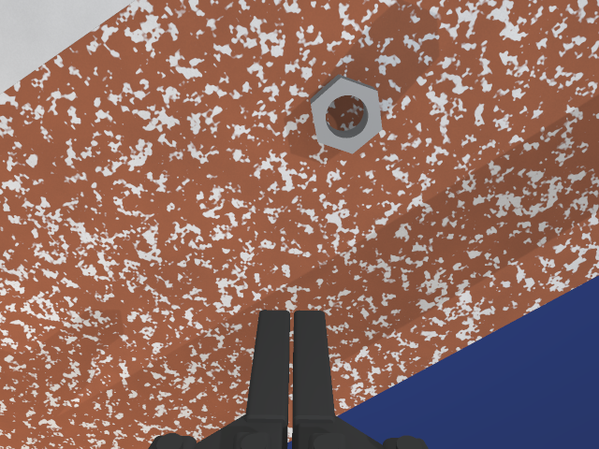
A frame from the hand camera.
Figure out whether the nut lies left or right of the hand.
Right.

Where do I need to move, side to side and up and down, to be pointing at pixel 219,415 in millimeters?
Left by 54 millimeters / down by 170 millimeters.

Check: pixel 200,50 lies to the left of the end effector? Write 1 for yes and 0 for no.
1

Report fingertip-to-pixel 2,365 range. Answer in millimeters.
270 millimeters.

